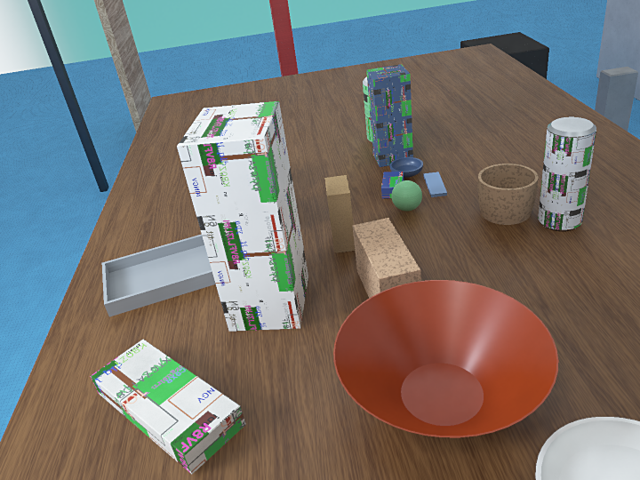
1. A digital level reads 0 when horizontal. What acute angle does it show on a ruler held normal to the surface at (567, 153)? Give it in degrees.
About 0°
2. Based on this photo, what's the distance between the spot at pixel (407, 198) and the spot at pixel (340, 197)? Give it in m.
About 0.13 m
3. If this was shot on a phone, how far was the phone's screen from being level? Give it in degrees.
About 57°
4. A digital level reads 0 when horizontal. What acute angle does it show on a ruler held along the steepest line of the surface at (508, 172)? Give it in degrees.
About 89°
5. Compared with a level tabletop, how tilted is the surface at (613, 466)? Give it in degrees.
About 0°
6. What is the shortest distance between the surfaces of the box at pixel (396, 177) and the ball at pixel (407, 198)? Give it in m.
About 0.01 m
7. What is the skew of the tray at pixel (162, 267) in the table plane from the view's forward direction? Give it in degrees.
About 75°
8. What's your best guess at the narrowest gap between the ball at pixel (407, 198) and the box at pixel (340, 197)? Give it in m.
About 0.07 m
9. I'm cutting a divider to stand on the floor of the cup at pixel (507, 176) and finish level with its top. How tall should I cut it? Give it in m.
About 0.05 m
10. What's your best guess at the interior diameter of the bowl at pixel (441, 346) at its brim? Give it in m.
About 0.18 m
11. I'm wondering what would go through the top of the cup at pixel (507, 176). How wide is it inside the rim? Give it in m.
About 0.07 m
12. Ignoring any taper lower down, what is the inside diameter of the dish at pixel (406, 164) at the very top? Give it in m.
About 0.05 m
